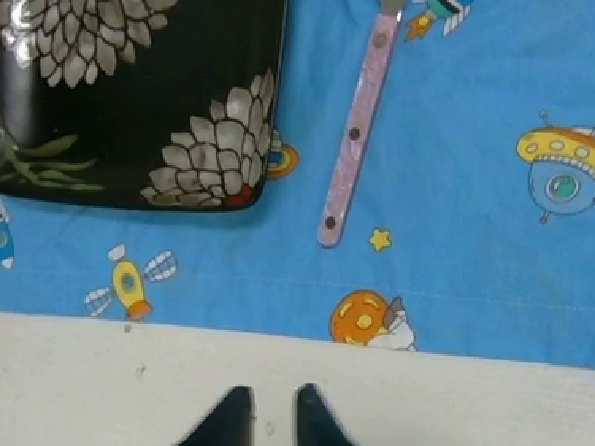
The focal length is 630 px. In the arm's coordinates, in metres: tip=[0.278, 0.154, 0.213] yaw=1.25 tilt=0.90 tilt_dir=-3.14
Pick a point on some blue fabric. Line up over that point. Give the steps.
Blue fabric: pixel (589, 24)
Where the gripper would land: (421, 338)
Offset right in the picture ≈ 0.079 m
Offset up in the picture ≈ 0.141 m
Picture right, in the arm's axes = (cos(yaw), sin(yaw)) = (cos(1.25), sin(1.25)) = (0.315, 0.949)
Picture up, in the arm's axes = (-sin(yaw), cos(yaw)) = (-0.949, 0.315)
Move = offset right × picture right + offset up × picture up = 0.079 × (0.315, 0.949) + 0.141 × (-0.949, 0.315) = (-0.109, 0.119) m
Goal = tip + move = (0.278, 0.154) + (-0.109, 0.119) = (0.169, 0.273) m
Distance to move = √((-0.109)² + 0.119²) = 0.161 m
Already lined up (within 0.02 m)? 0.161 ≥ 0.02, so no
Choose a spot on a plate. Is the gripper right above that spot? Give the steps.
Plate: pixel (135, 49)
Where the gripper would land: (421, 338)
Offset right in the picture ≈ -0.156 m
Offset up in the picture ≈ 0.162 m
Picture right, in the arm's axes = (cos(yaw), sin(yaw)) = (cos(1.25), sin(1.25)) = (0.315, 0.949)
Picture up, in the arm's axes = (-sin(yaw), cos(yaw)) = (-0.949, 0.315)
Move = offset right × picture right + offset up × picture up = -0.156 × (0.315, 0.949) + 0.162 × (-0.949, 0.315) = (-0.203, -0.097) m
Goal = tip + move = (0.278, 0.154) + (-0.203, -0.097) = (0.075, 0.057) m
Distance to move = √((-0.203)² + (-0.097)²) = 0.225 m
Lined up (within 0.02 m)? 0.225 ≥ 0.02, so no
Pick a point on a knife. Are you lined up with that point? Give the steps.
Knife: pixel (364, 105)
Where the gripper would land: (421, 338)
Offset right in the picture ≈ -0.026 m
Offset up in the picture ≈ 0.118 m
Picture right, in the arm's axes = (cos(yaw), sin(yaw)) = (cos(1.25), sin(1.25)) = (0.315, 0.949)
Picture up, in the arm's axes = (-sin(yaw), cos(yaw)) = (-0.949, 0.315)
Move = offset right × picture right + offset up × picture up = -0.026 × (0.315, 0.949) + 0.118 × (-0.949, 0.315) = (-0.120, 0.012) m
Goal = tip + move = (0.278, 0.154) + (-0.120, 0.012) = (0.158, 0.166) m
Distance to move = √((-0.120)² + 0.012²) = 0.121 m
Lined up (within 0.02 m)? 0.121 ≥ 0.02, so no
